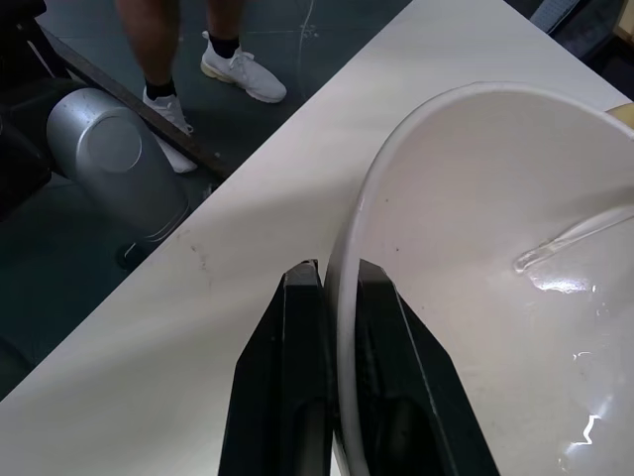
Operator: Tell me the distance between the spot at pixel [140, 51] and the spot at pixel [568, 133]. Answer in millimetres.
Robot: 986 mm
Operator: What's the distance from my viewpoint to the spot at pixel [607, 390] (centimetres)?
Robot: 13.9 cm
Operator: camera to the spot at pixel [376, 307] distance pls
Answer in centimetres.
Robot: 7.1 cm
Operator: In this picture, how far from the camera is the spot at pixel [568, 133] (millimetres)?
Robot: 116 mm
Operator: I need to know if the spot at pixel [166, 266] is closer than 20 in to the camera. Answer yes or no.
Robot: yes
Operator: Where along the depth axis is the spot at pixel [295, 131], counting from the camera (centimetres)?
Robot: 34.9 cm
